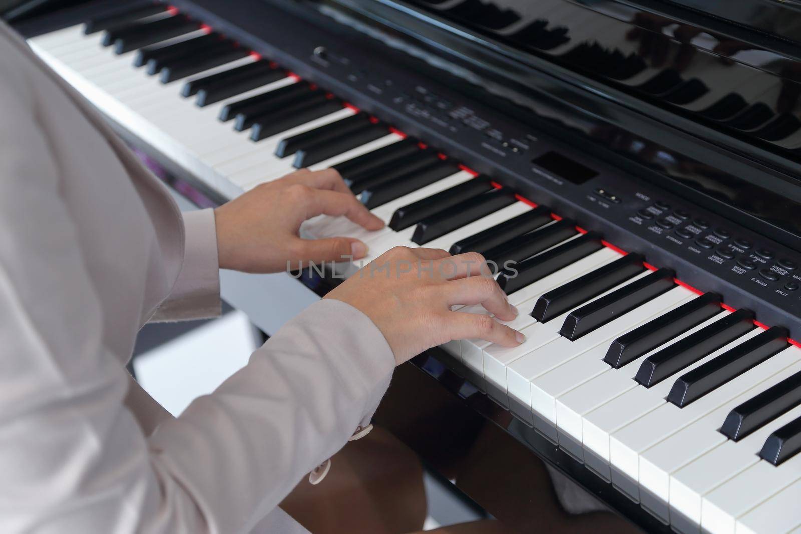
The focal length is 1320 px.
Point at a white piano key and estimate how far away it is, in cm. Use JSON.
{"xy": [675, 420], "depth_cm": 75.1}
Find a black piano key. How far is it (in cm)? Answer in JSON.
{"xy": [728, 367], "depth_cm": 77.8}
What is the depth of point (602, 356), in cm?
80.1
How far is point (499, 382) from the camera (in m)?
0.813
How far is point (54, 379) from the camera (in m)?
0.599
